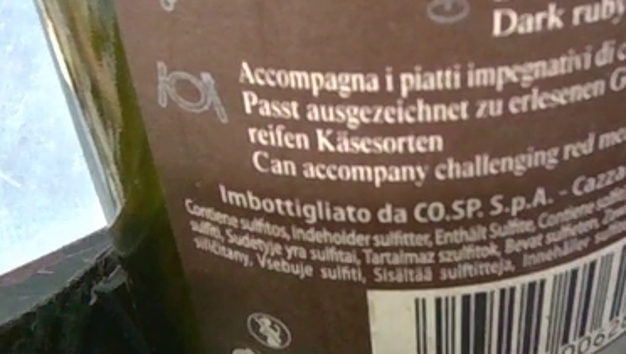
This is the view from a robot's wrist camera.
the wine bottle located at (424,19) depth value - 2 inches.
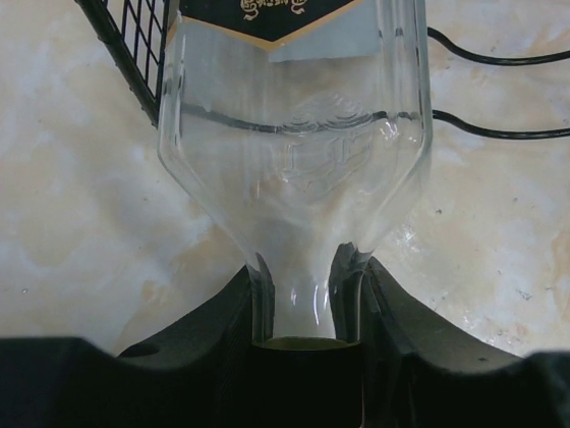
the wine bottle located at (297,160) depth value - 4 inches.
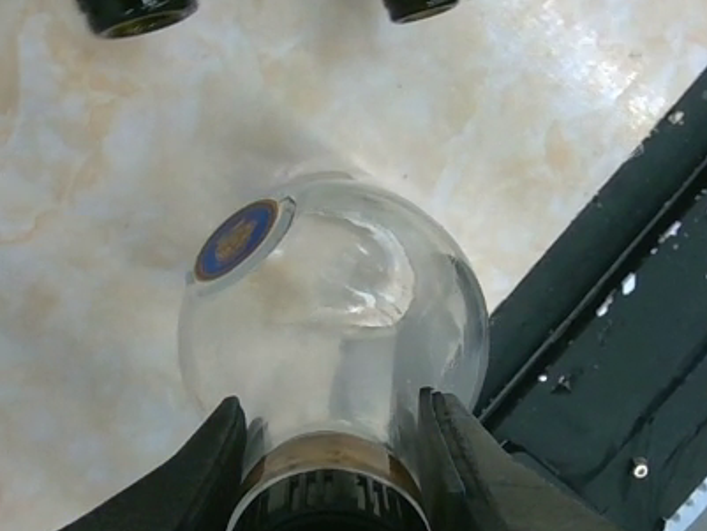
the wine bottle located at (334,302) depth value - 7 inches.
